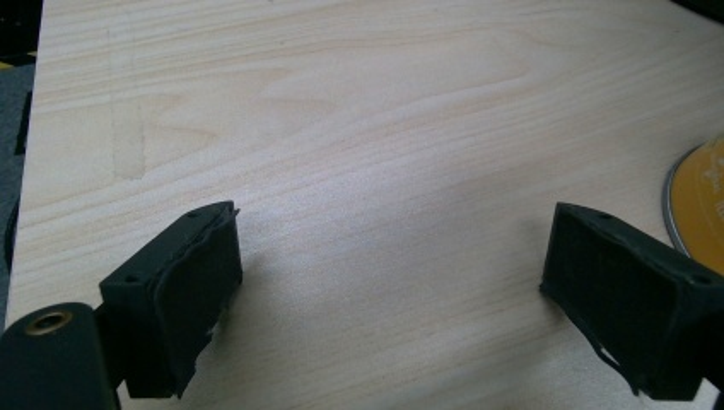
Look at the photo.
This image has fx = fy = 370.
> The spot at pixel column 82, row 241 from the spot at pixel column 75, row 134, distance? Answer in cm. Digits only.
4.2
> How far into the scene is the spot at pixel column 75, row 134, counting from the camera? Answer in cm. Digits only.
12.3
> For this image, determine the depth of the spot at pixel column 410, row 289. Answer in cm. Digits only.
10.1
> What's the camera depth reading for the spot at pixel column 23, row 301? Answer in cm. Digits only.
9.8
